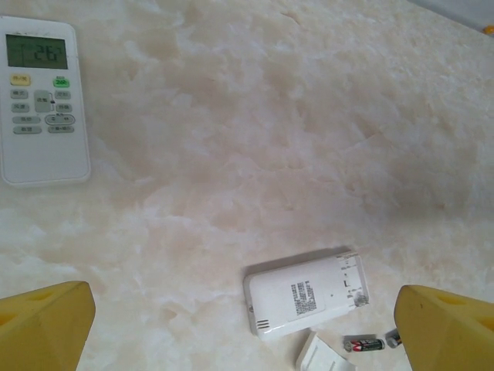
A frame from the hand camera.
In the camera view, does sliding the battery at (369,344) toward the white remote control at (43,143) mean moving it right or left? left
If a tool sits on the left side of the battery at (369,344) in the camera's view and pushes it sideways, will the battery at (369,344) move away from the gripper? yes
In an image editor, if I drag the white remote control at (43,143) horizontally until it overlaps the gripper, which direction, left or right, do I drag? right
